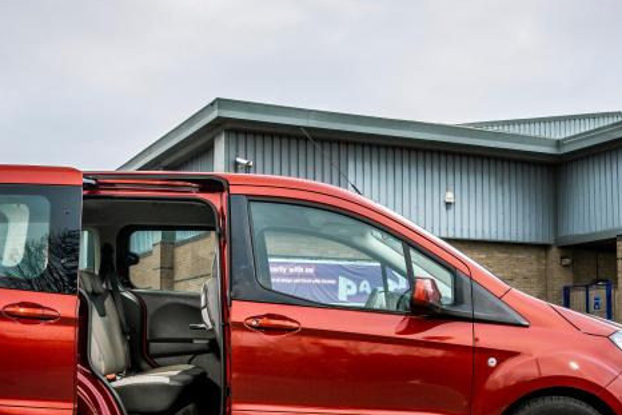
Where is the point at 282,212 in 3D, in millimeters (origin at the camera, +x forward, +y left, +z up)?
(4722, 161, -34)

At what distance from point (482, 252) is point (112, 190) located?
798 inches

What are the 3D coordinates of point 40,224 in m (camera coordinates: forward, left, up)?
(4.58, 1.48, -0.10)

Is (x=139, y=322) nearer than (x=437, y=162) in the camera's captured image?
Yes

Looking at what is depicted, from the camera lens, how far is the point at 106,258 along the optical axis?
5.94m

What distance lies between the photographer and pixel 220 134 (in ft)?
70.0

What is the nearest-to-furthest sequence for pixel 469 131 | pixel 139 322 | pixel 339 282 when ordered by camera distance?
1. pixel 339 282
2. pixel 139 322
3. pixel 469 131

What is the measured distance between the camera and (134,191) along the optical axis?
4728mm

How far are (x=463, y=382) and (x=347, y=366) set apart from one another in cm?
63

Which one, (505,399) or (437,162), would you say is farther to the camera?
(437,162)

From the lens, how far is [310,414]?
14.1ft

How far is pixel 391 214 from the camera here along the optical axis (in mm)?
4755

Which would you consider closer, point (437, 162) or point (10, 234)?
point (10, 234)

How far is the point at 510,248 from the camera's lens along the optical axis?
24458 mm

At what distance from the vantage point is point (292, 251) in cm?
459

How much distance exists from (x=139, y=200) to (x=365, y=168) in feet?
59.7

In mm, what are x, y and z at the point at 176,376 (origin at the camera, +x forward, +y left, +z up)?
(5197, 847, -1074)

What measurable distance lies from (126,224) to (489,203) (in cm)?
1926

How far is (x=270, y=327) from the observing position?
4.35 metres

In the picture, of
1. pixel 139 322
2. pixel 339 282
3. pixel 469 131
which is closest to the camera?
pixel 339 282

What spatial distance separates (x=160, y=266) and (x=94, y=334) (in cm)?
1903

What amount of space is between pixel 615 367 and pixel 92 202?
329 centimetres

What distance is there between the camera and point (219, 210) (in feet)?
15.4
